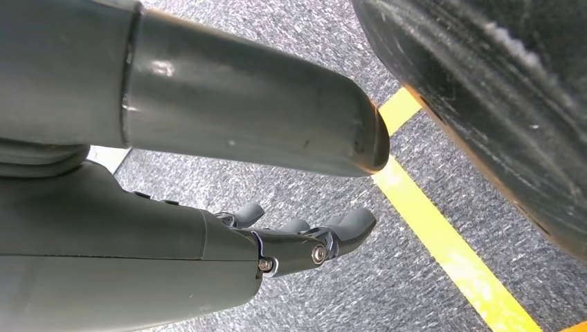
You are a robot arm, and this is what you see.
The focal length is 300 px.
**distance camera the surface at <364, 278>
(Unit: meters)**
Approximately 0.737 meters

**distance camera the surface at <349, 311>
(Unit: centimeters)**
Approximately 75.0 centimeters

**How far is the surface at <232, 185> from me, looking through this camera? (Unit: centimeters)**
Approximately 101.6 centimeters

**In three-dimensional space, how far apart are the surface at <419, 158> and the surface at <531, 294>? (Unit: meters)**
Approximately 0.338 meters

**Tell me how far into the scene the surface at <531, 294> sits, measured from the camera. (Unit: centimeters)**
Approximately 56.3 centimeters

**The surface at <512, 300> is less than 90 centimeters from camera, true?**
Yes

